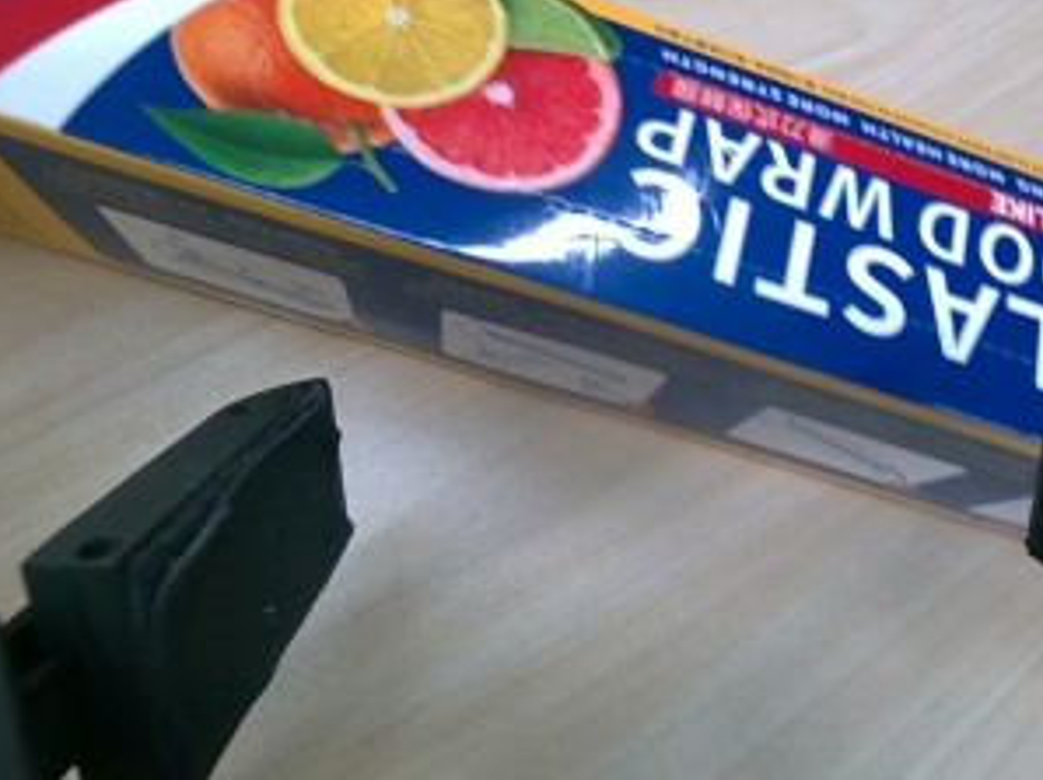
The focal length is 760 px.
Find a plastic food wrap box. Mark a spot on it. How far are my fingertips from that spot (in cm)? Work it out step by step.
Where the fingertips would meet: at (677, 411), depth ≈ 11.4 cm
Plastic food wrap box: at (778, 271), depth ≈ 11.1 cm
Forward = object depth - fingertip depth = 11.1 - 11.4 = -0.3 cm
Right of the fingertips ≈ 1.5 cm
Down from the fingertips ≈ -2.1 cm
Straight-line distance = √(forward² + right² + down²) = √((-0.3)² + 1.5² + (-2.1)²) = 2.6 cm
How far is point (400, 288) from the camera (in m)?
0.115
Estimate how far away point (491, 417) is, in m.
0.148
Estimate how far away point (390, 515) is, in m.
0.138
